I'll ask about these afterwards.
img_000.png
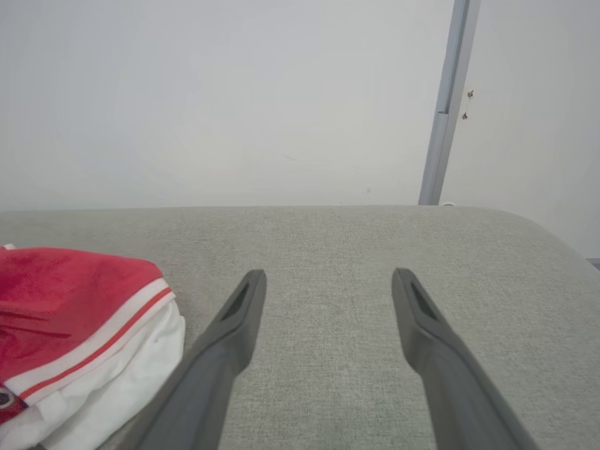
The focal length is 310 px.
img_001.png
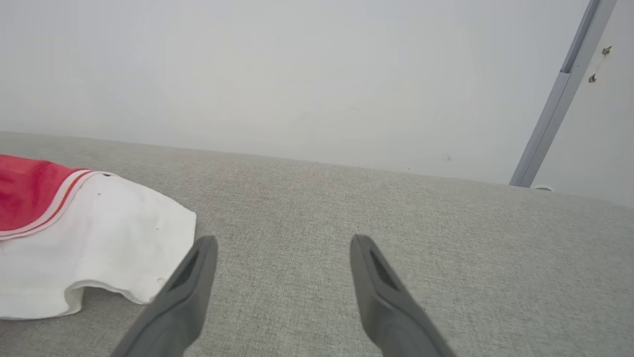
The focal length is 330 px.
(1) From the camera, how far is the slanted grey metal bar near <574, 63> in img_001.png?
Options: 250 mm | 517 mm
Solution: 517 mm
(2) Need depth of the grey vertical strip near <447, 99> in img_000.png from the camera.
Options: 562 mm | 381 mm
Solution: 562 mm
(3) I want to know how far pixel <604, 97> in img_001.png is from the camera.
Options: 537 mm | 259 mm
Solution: 537 mm
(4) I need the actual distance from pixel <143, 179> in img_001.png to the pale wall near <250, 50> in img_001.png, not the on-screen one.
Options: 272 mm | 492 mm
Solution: 272 mm
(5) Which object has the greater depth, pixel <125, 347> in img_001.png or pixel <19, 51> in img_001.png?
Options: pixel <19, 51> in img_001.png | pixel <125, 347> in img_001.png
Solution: pixel <19, 51> in img_001.png
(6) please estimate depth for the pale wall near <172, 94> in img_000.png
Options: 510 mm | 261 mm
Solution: 510 mm
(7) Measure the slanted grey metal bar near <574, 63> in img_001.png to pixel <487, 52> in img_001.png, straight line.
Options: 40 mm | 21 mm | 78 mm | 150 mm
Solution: 150 mm
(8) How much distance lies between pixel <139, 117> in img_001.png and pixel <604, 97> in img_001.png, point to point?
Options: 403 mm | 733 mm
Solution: 733 mm
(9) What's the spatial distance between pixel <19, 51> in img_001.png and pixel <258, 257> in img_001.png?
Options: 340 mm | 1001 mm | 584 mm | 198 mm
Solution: 584 mm
